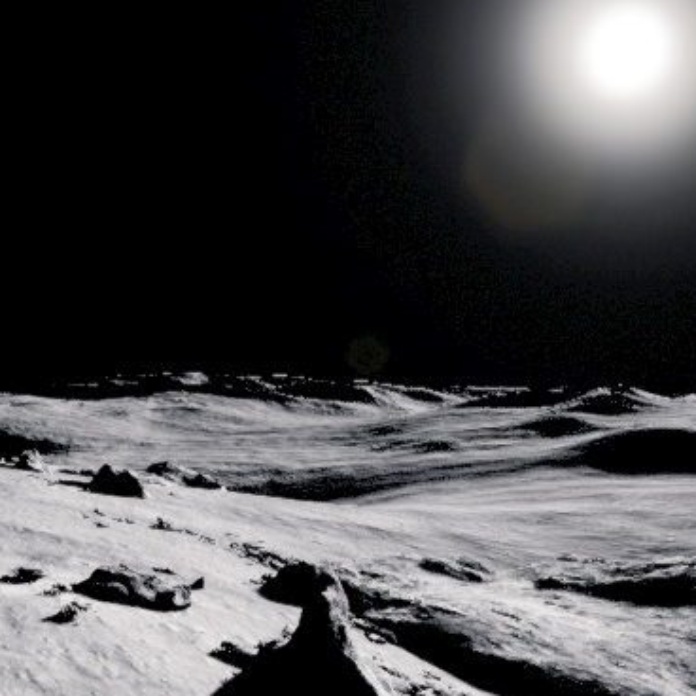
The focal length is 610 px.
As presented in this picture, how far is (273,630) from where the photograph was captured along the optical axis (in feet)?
64.5

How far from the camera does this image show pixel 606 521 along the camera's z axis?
7566cm

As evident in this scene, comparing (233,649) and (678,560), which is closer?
(233,649)

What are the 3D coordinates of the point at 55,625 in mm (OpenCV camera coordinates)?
(-6947, 6661, 12959)

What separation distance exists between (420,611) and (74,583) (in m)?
16.3

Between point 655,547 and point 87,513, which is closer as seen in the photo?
point 87,513

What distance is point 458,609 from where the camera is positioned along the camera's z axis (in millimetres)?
27634

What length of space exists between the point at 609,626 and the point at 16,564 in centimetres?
2822

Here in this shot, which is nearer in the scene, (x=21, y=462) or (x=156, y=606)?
(x=156, y=606)

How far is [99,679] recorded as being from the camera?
36.1 ft

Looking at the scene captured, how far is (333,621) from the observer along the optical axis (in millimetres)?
14581

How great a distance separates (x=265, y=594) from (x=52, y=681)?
17.2m

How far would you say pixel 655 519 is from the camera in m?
76.1

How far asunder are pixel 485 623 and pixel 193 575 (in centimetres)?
1341

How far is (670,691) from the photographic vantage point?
23.0 meters

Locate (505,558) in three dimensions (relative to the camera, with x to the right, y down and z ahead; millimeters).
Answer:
(14216, 19819, 54127)

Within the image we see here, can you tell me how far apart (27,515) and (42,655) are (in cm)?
2588

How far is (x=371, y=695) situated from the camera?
13802 mm

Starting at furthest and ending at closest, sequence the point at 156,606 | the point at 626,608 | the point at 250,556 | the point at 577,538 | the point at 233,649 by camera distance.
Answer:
the point at 577,538
the point at 250,556
the point at 626,608
the point at 156,606
the point at 233,649

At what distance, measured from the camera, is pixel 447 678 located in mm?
21408

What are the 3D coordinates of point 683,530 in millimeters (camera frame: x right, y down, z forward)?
(37239, 21341, 68703)

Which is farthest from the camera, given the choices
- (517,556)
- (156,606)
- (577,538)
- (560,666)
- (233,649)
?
(577,538)

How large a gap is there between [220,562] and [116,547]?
616cm
